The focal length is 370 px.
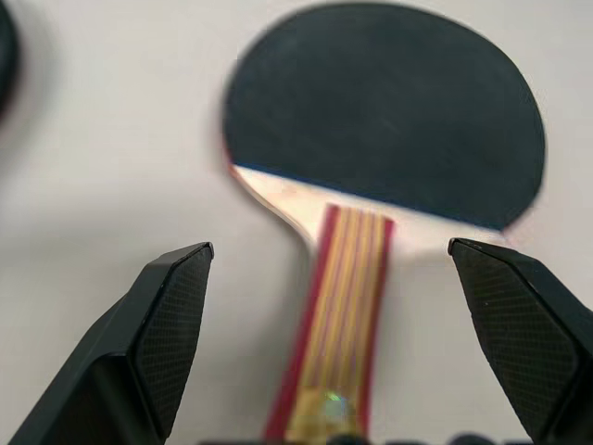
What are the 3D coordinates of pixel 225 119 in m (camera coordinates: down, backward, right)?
(-0.046, -0.162, -0.029)

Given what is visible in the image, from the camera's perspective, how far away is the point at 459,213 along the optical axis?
147 mm

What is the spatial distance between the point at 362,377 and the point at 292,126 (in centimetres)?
10.4

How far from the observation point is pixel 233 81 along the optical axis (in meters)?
0.170

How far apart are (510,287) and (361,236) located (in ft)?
0.211

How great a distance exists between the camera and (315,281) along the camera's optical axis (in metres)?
0.127

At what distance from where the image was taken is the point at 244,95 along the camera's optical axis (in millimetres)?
165

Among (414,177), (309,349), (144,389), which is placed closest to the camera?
(144,389)

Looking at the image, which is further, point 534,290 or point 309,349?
point 309,349

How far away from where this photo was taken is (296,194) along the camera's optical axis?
5.72 inches

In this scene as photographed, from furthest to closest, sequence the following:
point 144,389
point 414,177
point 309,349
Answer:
1. point 414,177
2. point 309,349
3. point 144,389

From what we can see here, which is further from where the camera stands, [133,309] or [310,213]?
[310,213]

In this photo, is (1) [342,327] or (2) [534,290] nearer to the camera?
(2) [534,290]

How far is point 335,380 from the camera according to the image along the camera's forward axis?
4.21 inches

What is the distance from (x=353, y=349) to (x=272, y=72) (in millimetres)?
127

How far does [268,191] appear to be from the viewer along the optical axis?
0.145 metres

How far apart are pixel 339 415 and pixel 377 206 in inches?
3.07

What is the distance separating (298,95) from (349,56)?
0.037 m

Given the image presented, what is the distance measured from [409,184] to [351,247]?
0.041 m

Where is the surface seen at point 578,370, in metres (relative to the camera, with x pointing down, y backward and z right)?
(0.024, -0.060, 0.048)

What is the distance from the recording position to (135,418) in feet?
0.209

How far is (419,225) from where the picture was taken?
143 mm

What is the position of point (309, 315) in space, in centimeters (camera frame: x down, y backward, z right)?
(3.0, -12.0, 0.6)
